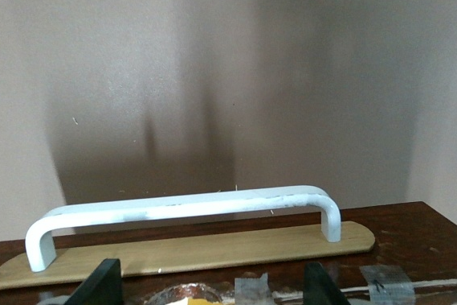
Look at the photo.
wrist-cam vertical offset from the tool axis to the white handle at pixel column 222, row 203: 3.6 centimeters up
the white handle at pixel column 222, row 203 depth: 15.7 centimeters
